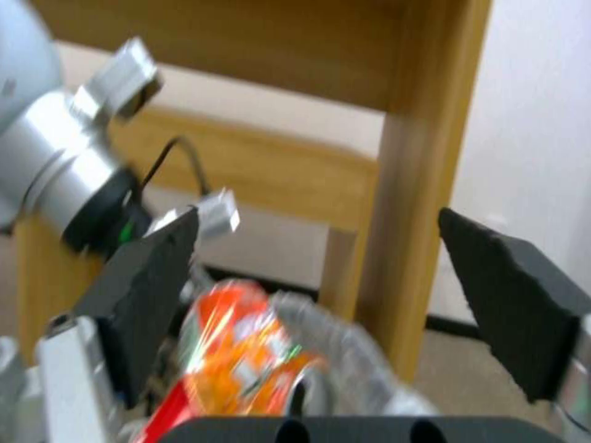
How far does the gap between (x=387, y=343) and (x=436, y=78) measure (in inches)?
13.81

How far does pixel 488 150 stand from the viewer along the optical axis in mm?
1097

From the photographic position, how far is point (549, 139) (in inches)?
42.89

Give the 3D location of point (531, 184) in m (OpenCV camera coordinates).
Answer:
(0.898, -0.106, 1.119)

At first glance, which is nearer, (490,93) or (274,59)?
(274,59)

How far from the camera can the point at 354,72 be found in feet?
2.392

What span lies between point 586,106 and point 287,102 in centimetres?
108.6

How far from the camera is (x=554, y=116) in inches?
42.31

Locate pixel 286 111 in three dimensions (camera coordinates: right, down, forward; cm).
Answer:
(-3.1, -28.2, 101.5)

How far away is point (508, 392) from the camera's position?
97.2 cm

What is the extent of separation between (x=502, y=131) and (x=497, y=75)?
0.151 meters

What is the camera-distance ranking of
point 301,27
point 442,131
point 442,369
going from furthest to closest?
point 442,369 > point 301,27 > point 442,131

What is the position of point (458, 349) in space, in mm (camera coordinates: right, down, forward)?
(623, 367, 1130)

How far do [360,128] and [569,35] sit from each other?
30.17 inches

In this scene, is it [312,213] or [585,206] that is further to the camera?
[585,206]

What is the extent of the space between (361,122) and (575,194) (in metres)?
0.864

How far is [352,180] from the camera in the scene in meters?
0.467

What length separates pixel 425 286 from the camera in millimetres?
474

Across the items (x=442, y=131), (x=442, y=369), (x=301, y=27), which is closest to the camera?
(x=442, y=131)

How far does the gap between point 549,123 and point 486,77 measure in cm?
27.8

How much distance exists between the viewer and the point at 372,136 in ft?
3.429

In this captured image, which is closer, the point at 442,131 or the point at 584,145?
the point at 442,131

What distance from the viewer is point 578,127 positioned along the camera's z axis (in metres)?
1.081
